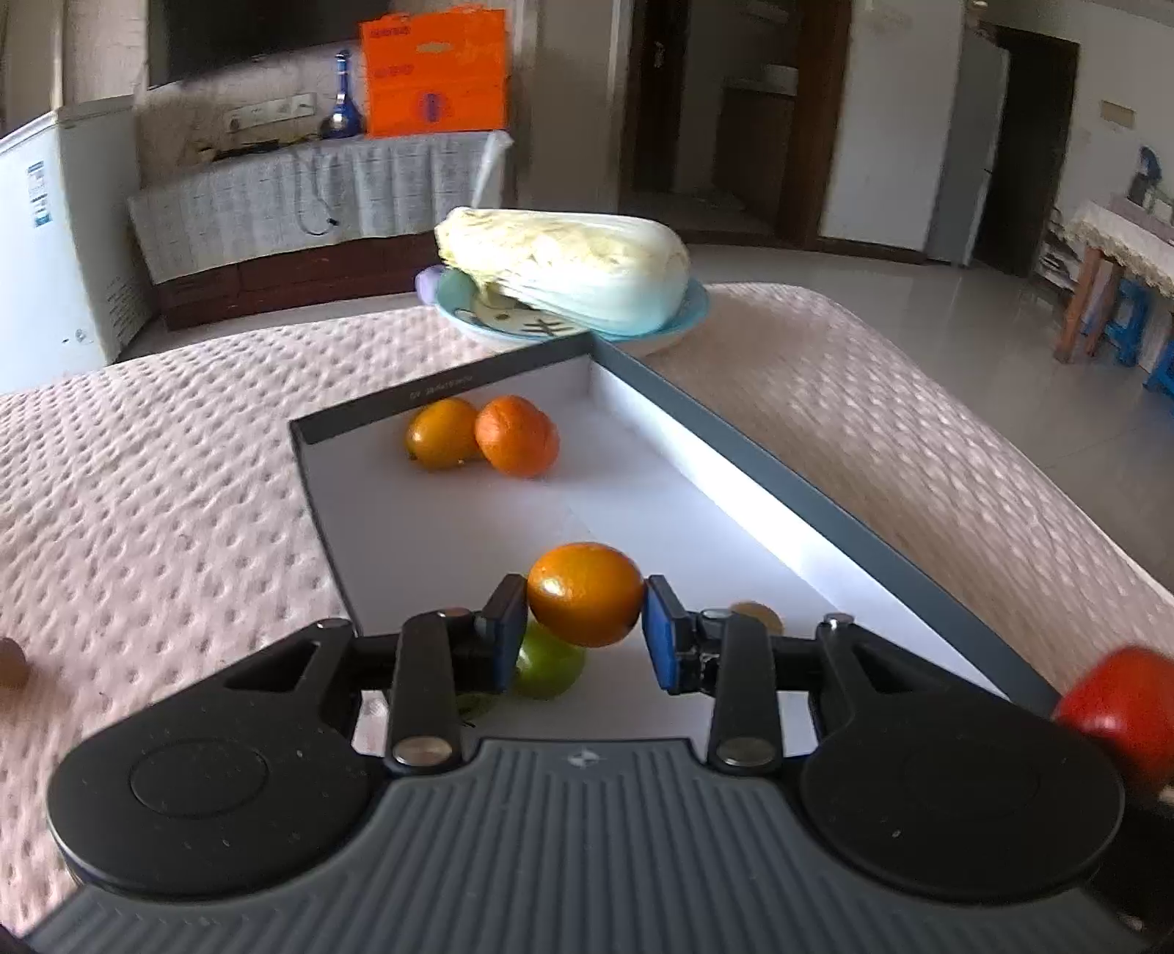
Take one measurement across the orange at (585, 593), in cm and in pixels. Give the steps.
True size ≈ 2.8 cm
Edge pixels: (585, 542), (585, 646)
Size in the image = 646 − 542 = 104 px
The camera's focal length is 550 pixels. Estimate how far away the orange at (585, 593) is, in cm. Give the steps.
Depth = focal length × true size / size in the image = 550 × 2.8 / 104 = 14.8 cm
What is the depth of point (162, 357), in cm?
35.8
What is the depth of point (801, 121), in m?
2.087
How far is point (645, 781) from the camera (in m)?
0.053
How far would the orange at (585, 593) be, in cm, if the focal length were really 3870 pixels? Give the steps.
Depth = focal length × true size / size in the image = 3870 × 2.8 / 104 = 104.2 cm
